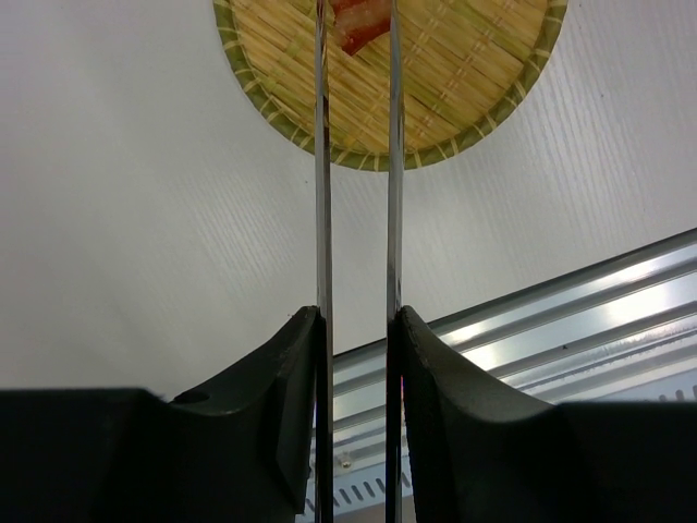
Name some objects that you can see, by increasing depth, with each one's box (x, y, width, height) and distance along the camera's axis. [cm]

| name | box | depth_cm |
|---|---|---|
| red food piece | [329, 0, 62, 56] | 22.4 |
| round woven bamboo tray | [213, 0, 354, 171] | 22.7 |

